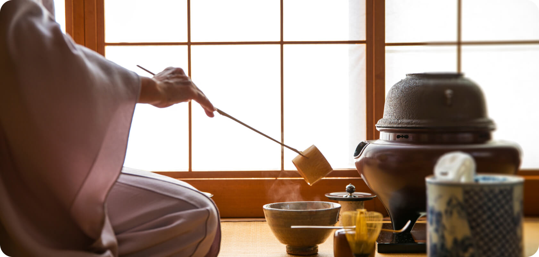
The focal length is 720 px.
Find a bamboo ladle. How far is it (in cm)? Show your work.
Location: (303, 161)
Edges: (136, 65), (327, 174)
Span in the image = √((327 − 136)² + (174 − 65)²) = 220 px
True span ≈ 42.0 cm
Depth = focal length × true span / span in the image = 720 × 42.0 / 220 = 137.5 cm
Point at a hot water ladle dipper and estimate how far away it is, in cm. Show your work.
Location: (244, 125)
Edges: (138, 66), (308, 157)
Span in the image = √((308 − 138)² + (157 − 66)²) = 193 px
True span ≈ 35.1 cm
Depth = focal length × true span / span in the image = 720 × 35.1 / 193 = 130.9 cm
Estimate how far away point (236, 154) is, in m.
1.76
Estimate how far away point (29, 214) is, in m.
1.07
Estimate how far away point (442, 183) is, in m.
0.82
